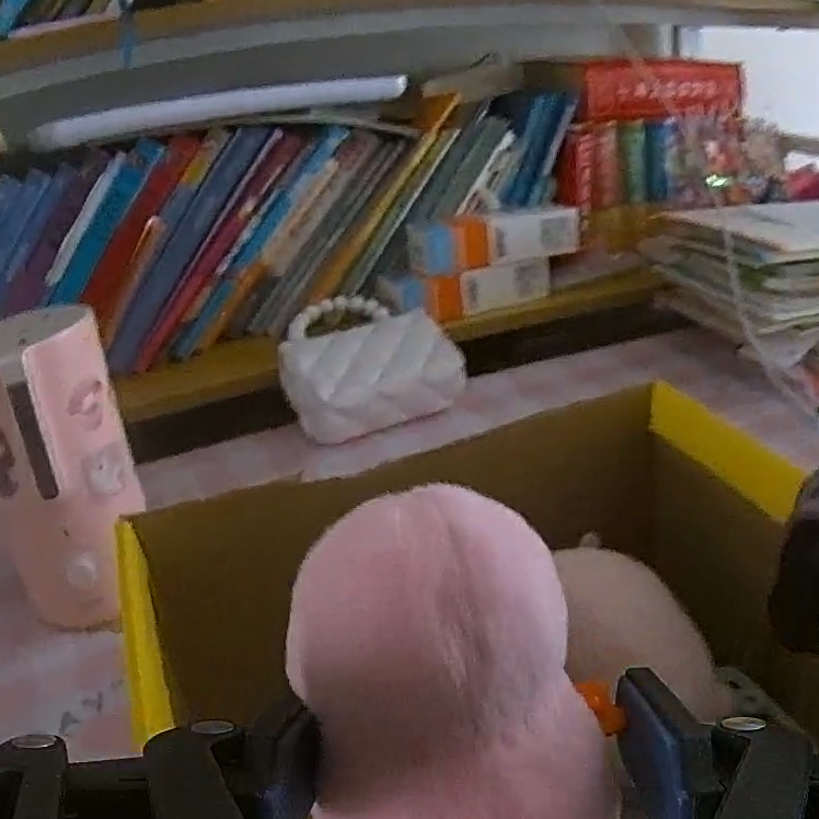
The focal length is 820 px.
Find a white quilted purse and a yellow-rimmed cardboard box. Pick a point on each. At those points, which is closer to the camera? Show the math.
White quilted purse: pixel (392, 371), depth ≈ 59.7 cm
Yellow-rimmed cardboard box: pixel (647, 470), depth ≈ 38.2 cm
Compare the depths: 38.2 < 59.7
Answer: yellow-rimmed cardboard box
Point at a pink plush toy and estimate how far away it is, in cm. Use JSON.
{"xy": [465, 786], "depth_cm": 11.7}
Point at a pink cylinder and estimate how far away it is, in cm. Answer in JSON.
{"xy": [33, 376], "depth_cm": 35.2}
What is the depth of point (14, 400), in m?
0.350
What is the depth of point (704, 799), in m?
0.096
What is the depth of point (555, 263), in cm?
76.5
